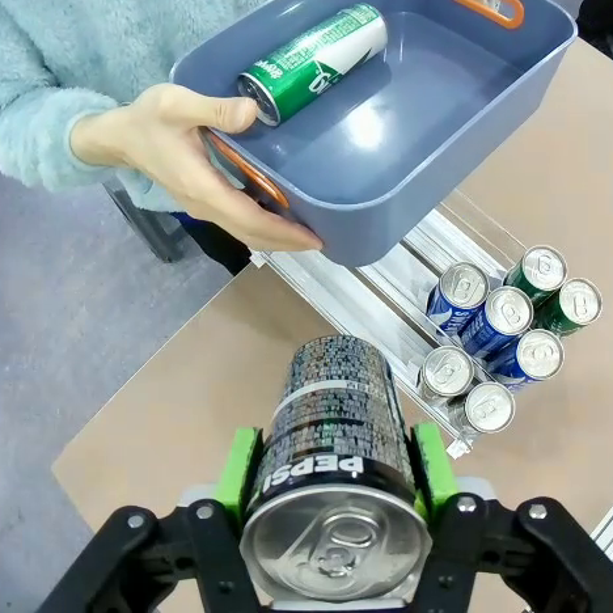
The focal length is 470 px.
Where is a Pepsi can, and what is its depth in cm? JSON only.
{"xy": [460, 292], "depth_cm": 47.2}
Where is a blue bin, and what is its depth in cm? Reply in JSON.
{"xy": [360, 164], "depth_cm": 38.5}
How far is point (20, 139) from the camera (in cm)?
33.8
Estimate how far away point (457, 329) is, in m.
0.557
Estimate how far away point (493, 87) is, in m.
0.398
